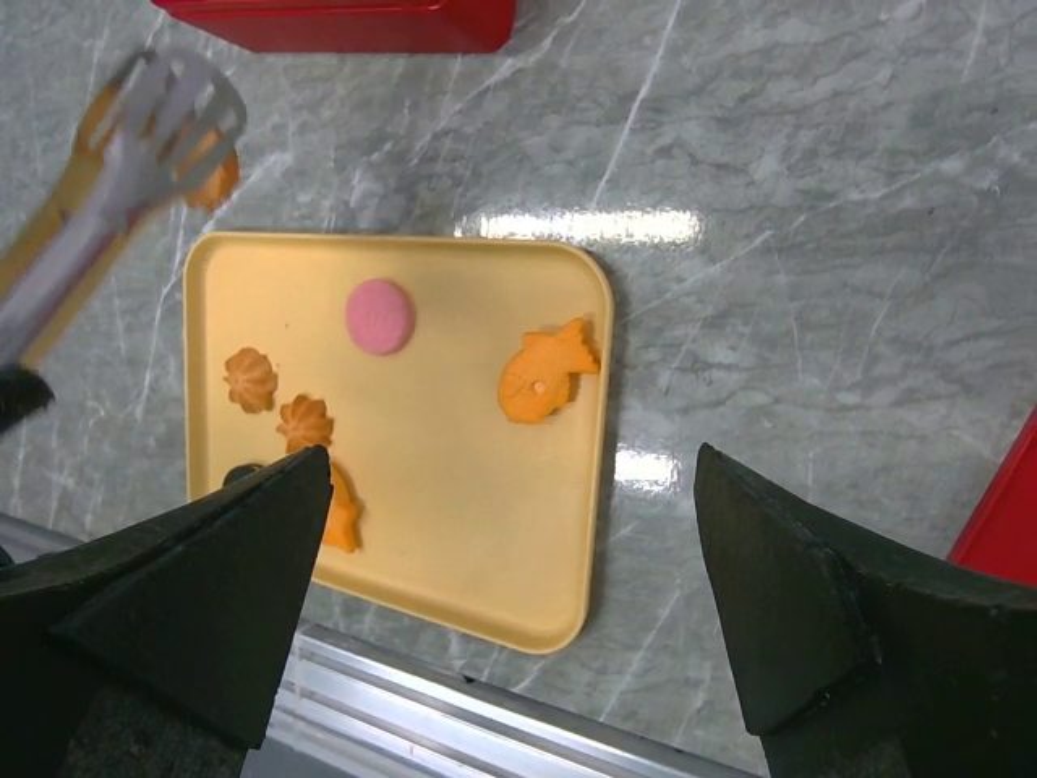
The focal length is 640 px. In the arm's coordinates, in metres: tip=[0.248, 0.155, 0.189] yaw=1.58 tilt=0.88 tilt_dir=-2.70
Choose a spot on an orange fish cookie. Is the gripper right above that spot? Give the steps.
Orange fish cookie: at (535, 388)
Where the gripper would land: (688, 390)
Offset right in the picture ≈ -0.073 m
Offset up in the picture ≈ 0.000 m
Picture right, in the arm's axes = (cos(yaw), sin(yaw)) = (cos(1.58), sin(1.58)) = (-0.009, 1.000)
Picture up, in the arm's axes = (-sin(yaw), cos(yaw)) = (-1.000, -0.009)
Move = offset right × picture right + offset up × picture up = -0.073 × (-0.009, 1.000) + 0.000 × (-1.000, -0.009) = (0.001, -0.073) m
New position = tip + move = (0.248, 0.155) + (0.001, -0.073) = (0.249, 0.082) m
Length of the move = √(0.001² + (-0.073)²) = 0.073 m
Lined up (within 0.02 m)? 0.073 ≥ 0.02, so no
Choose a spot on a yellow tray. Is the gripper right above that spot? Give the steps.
Yellow tray: at (480, 503)
Where the gripper would land: (688, 390)
Offset right in the picture ≈ -0.115 m
Offset up in the picture ≈ -0.070 m
Picture right, in the arm's axes = (cos(yaw), sin(yaw)) = (cos(1.58), sin(1.58)) = (-0.009, 1.000)
Picture up, in the arm's axes = (-sin(yaw), cos(yaw)) = (-1.000, -0.009)
Move = offset right × picture right + offset up × picture up = -0.115 × (-0.009, 1.000) + (-0.070) × (-1.000, -0.009) = (0.071, -0.114) m
New position = tip + move = (0.248, 0.155) + (0.071, -0.114) = (0.319, 0.041) m
Length of the move = √(0.071² + (-0.114)²) = 0.134 m
Lined up (within 0.02 m)? 0.134 ≥ 0.02, so no
